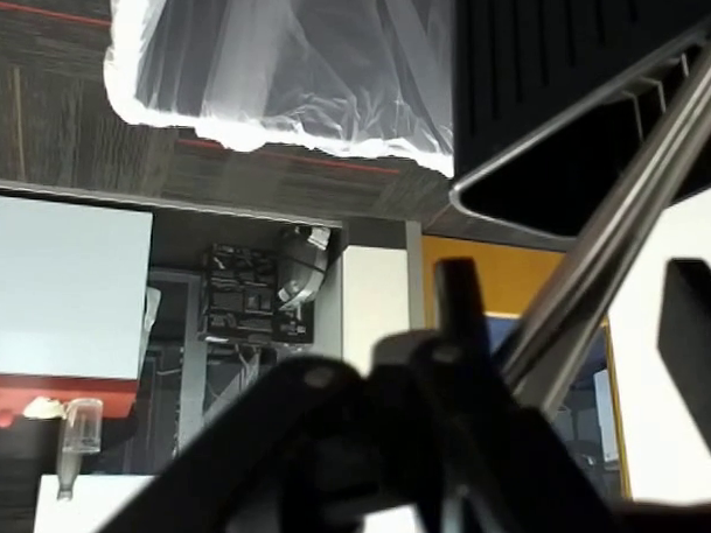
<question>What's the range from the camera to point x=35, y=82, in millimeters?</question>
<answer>It's 2071 mm away.</answer>
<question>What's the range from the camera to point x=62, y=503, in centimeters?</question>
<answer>Around 270.2 cm.</answer>
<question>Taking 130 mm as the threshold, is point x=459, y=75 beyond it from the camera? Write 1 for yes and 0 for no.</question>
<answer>1</answer>
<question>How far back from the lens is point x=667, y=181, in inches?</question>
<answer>Roughly 6.7 in.</answer>
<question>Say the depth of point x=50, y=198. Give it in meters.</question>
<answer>Looks like 2.616 m.</answer>
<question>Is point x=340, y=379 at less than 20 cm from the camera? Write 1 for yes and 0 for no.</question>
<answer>1</answer>
